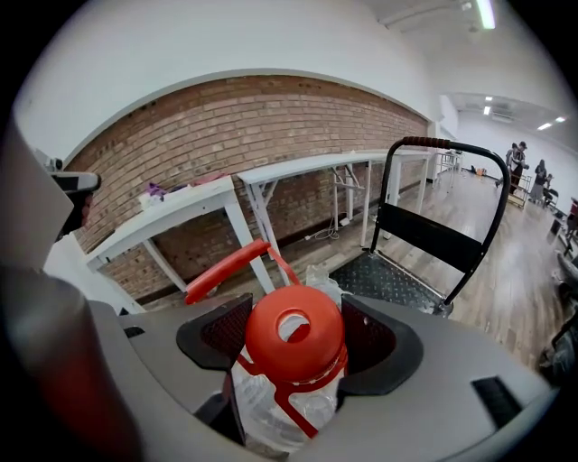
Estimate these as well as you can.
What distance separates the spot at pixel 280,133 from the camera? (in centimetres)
90.9 centimetres.
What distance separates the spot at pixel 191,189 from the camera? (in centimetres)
54.7 centimetres.
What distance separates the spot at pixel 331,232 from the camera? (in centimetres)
138.6 centimetres.
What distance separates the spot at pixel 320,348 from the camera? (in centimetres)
5.9 centimetres.
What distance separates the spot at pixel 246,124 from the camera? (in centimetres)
78.1 centimetres.
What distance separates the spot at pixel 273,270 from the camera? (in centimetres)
109.4 centimetres.
